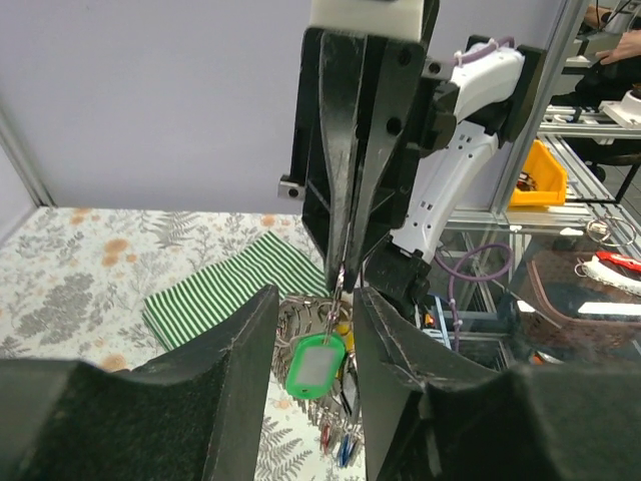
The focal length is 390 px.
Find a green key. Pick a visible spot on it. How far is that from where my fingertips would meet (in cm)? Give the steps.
Where the fingertips would meet: pixel (313, 294), depth ≈ 14.9 cm
Green key: pixel (316, 360), depth ≈ 16.3 cm
Ahead = object depth - fingertip depth = 16.3 - 14.9 = 1.4 cm
Right of the fingertips ≈ 0.1 cm
Down from the fingertips ≈ 2.9 cm
Distance = √(ahead² + right² + down²) = √(1.4² + 0.1² + 2.9²) = 3.2 cm
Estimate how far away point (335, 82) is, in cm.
18.4
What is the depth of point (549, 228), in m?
0.814
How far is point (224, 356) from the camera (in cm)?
7.9
